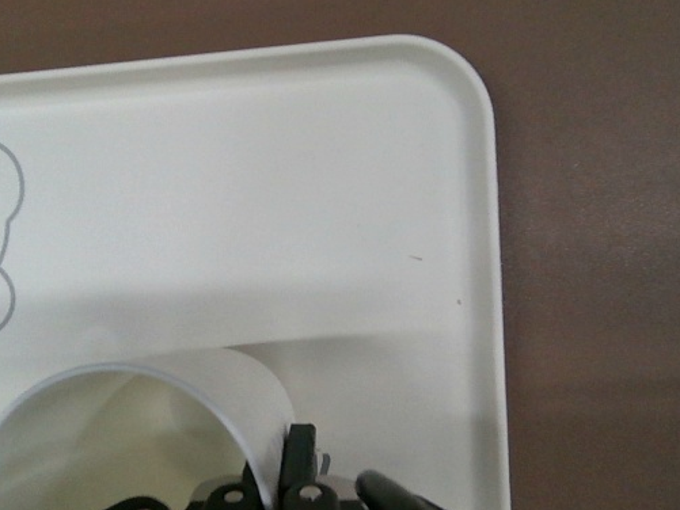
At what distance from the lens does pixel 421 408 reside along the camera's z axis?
18.8 cm

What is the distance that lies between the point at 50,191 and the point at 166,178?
5.0 centimetres

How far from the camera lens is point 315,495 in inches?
4.55

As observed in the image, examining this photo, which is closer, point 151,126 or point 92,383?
point 92,383

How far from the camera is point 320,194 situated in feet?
0.641

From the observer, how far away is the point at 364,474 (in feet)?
0.524

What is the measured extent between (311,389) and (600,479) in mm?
105

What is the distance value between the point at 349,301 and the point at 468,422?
60 mm

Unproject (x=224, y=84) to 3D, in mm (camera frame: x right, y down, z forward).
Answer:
(-45, -66, 201)

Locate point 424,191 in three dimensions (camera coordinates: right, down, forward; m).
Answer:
(0.030, -0.023, 0.191)

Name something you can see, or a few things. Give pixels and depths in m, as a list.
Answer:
- tray (217, 204): 0.200 m

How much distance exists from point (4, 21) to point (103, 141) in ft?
0.234

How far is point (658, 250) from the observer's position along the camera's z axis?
7.31 inches

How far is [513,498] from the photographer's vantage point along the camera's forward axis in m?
0.187

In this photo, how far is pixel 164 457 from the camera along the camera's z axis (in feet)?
0.624

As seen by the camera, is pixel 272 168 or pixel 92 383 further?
pixel 272 168

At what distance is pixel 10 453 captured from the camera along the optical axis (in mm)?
133
